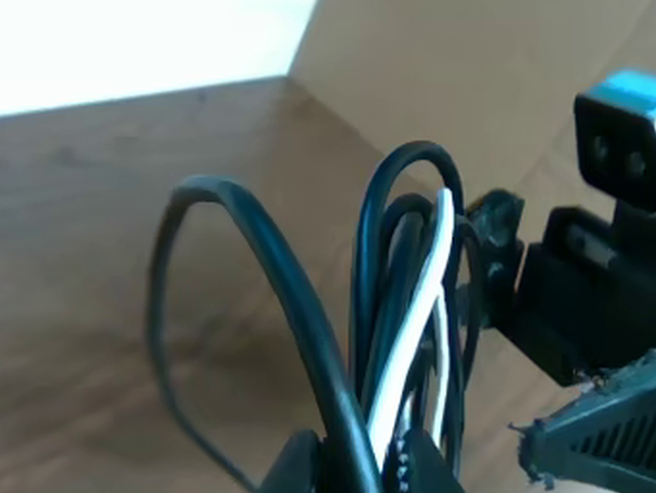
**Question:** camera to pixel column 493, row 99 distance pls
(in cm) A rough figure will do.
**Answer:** 85 centimeters

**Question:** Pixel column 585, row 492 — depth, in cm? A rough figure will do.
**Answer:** 60 centimeters

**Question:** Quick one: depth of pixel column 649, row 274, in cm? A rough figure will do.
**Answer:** 23 centimeters

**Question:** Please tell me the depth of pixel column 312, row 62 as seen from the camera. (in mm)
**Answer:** 997 millimeters

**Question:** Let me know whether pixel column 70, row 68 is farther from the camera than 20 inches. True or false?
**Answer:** true

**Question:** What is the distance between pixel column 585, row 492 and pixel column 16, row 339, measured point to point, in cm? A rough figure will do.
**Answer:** 53 centimeters

